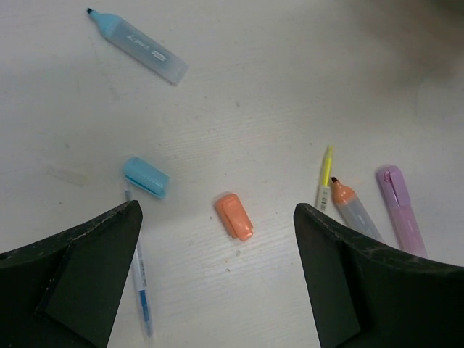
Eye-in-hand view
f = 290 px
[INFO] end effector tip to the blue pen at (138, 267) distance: 15.6 centimeters
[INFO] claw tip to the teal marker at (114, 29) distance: 21.3 centimeters
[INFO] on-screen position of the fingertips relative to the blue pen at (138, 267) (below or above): above
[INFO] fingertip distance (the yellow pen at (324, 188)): 19.0 centimeters
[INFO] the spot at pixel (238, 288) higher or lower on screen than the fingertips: lower
